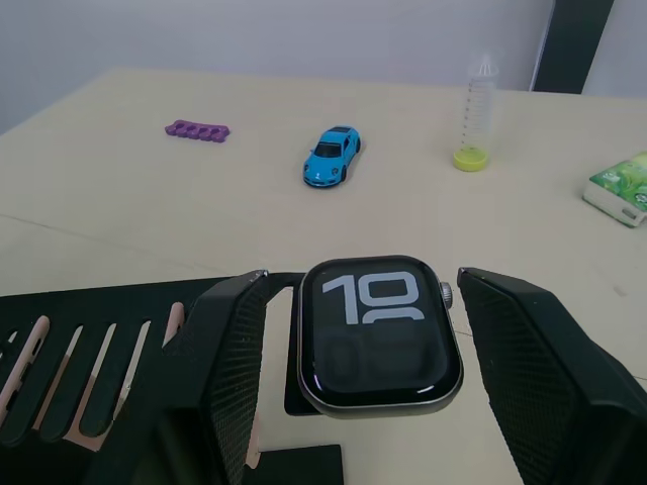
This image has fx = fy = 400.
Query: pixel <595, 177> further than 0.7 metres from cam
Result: No
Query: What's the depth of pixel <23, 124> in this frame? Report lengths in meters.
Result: Estimated at 0.629 metres.
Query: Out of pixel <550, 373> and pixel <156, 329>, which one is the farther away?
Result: Pixel <156, 329>, it's more distant.
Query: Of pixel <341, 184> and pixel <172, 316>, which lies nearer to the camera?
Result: Should be pixel <172, 316>.
